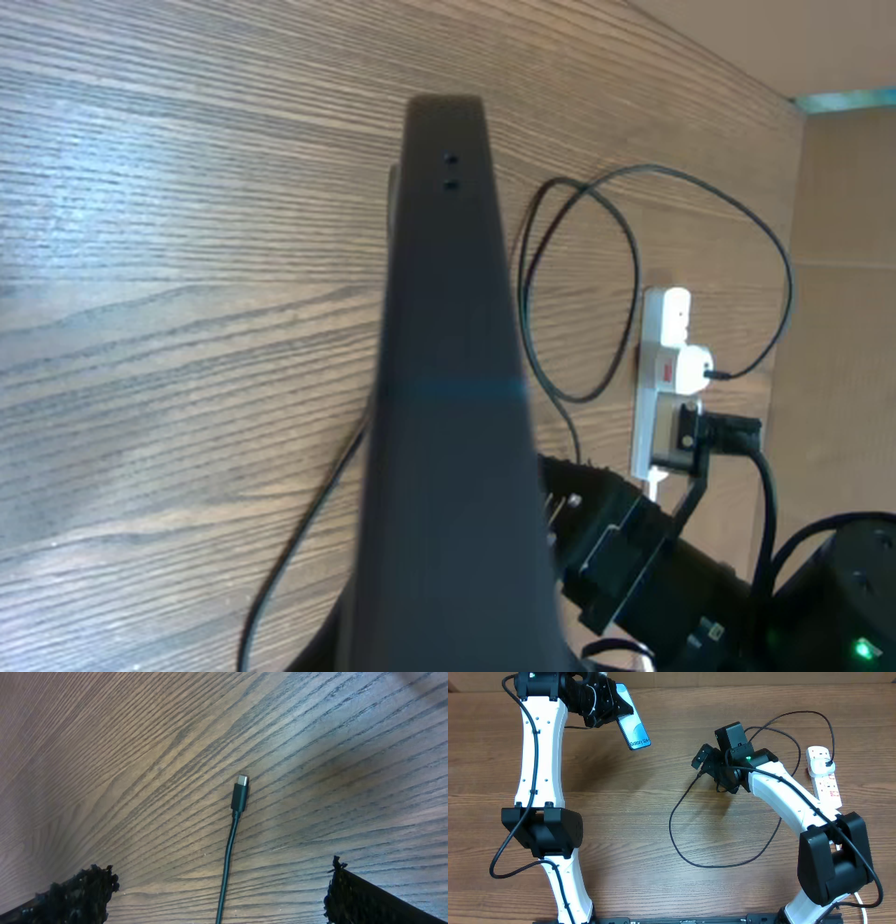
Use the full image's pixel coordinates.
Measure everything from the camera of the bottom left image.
(1) How far does the camera sit from the spot at pixel 375,866, in centimeters? Just the number.
Solution: 14.6
(2) How far does the camera sit from the charger at 229,846, in centimeters? Just the number.
Solution: 18.5
(3) How far does the camera sit from the spot at pixel 166,726, in centimeters? Just the number.
Solution: 19.9
(4) How far does the camera sit from the spot at pixel 197,712, in centimeters? Just the number.
Solution: 18.3
(5) How far does the camera sit from the spot at pixel 56,801, in centimeters? Just the number.
Solution: 30.0
(6) How far does the camera sit from the spot at pixel 38,785, in centimeters? Just the number.
Solution: 31.3
(7) Quick one: depth of the spot at pixel 122,907, in centimeters? Just the number.
Solution: 27.6
(8) Quick sanity check: the spot at pixel 189,717 more than 10 centimetres out from the camera?
Solution: yep
